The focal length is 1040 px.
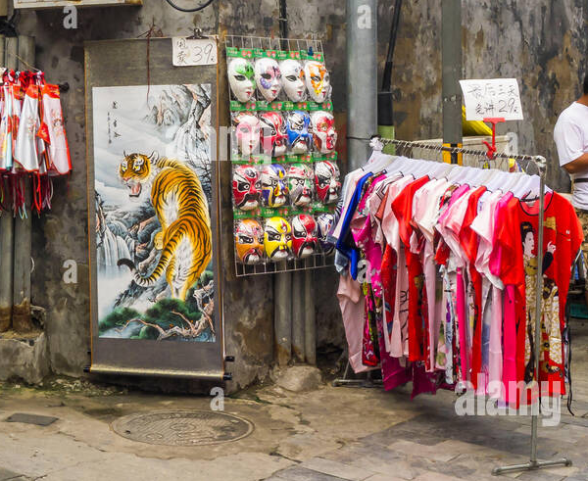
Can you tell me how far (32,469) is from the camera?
5.61 m

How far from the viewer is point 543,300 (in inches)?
240

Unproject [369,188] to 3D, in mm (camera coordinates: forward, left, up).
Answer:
(6814, -489, 339)

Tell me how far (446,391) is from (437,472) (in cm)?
167

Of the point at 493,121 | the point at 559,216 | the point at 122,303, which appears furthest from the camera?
the point at 493,121

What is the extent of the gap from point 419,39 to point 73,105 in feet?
10.4

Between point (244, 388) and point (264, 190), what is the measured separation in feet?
4.54

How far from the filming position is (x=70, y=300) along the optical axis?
24.0ft

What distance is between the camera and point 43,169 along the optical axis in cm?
702

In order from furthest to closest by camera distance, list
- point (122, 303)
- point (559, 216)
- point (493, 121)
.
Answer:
point (493, 121)
point (122, 303)
point (559, 216)

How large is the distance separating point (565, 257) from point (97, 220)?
122 inches

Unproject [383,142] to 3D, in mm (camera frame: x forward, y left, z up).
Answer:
(7408, -629, 694)

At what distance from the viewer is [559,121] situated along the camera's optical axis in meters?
8.17

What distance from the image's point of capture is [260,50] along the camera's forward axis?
23.4 feet

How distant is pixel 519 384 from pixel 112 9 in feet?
11.8

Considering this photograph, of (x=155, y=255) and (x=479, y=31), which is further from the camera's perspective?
(x=479, y=31)

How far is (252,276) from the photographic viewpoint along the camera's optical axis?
7.26m

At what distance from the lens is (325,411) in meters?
6.96

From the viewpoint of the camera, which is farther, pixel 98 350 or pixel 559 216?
pixel 98 350

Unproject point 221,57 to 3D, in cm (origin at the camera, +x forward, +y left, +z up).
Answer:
(694, 48, 123)

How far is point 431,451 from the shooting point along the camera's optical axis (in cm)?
623

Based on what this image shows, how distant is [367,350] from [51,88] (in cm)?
277
